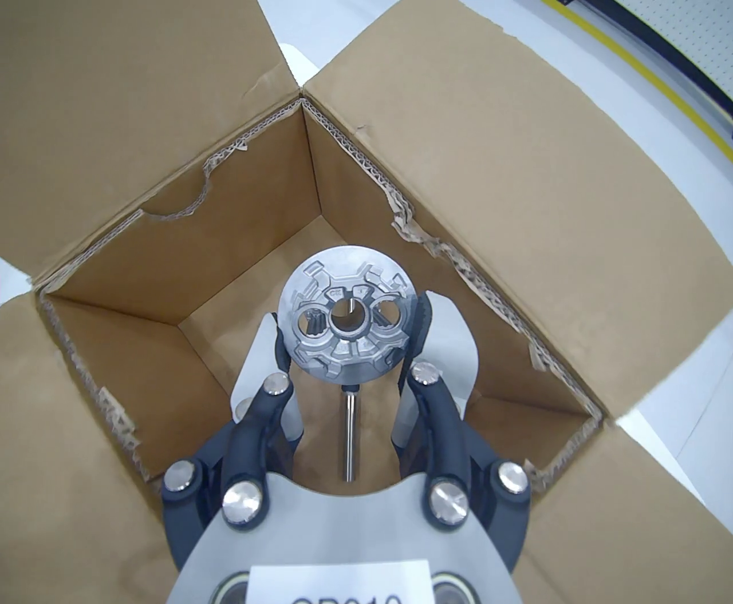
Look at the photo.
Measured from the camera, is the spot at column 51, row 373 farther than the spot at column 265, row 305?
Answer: Nope
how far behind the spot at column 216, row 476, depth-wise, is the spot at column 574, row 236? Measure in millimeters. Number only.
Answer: 83
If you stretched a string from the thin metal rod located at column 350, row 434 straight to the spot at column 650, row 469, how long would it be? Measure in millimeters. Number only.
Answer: 227
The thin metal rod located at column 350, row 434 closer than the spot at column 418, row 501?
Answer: Nope
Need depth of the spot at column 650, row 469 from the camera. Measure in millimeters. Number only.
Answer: 141
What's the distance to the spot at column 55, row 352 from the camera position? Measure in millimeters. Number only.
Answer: 161
